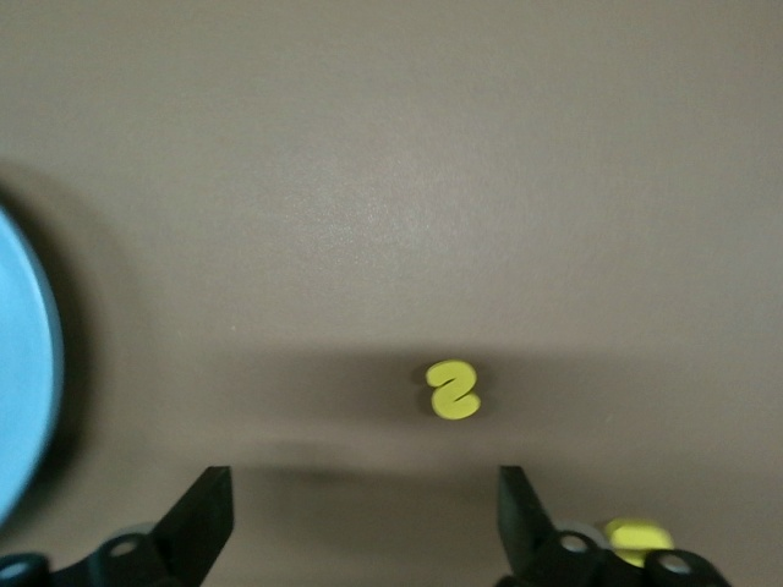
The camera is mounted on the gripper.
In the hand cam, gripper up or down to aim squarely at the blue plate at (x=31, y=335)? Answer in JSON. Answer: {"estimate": "up"}
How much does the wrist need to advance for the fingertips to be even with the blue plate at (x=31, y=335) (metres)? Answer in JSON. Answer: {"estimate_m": 0.039}
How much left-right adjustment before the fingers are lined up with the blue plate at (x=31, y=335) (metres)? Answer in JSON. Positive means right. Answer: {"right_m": -0.144}
